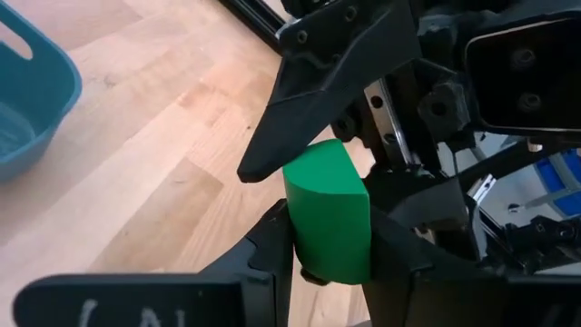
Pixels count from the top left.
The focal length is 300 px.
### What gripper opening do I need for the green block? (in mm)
roughly 23 mm

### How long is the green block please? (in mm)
roughly 48 mm

